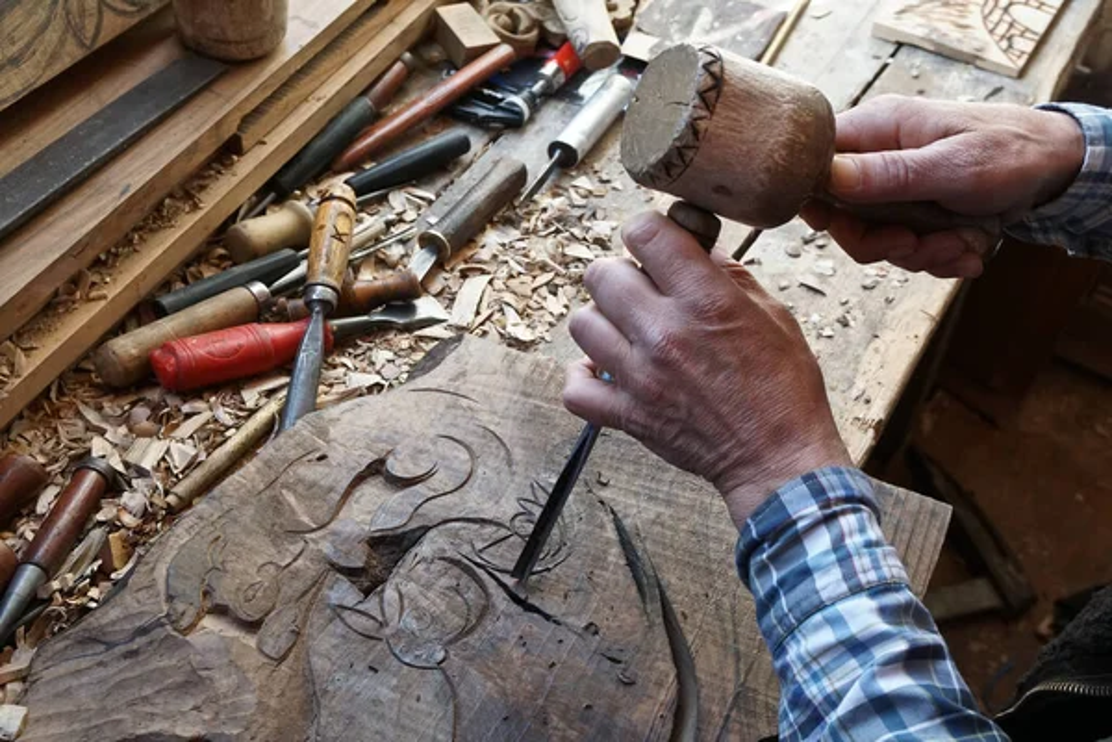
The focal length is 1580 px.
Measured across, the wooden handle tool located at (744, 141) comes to 0.086 meters.
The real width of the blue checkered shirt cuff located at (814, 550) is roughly 0.100 meters.
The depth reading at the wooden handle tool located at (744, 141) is 0.892 meters.
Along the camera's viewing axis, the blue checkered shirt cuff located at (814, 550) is 0.909 meters out.
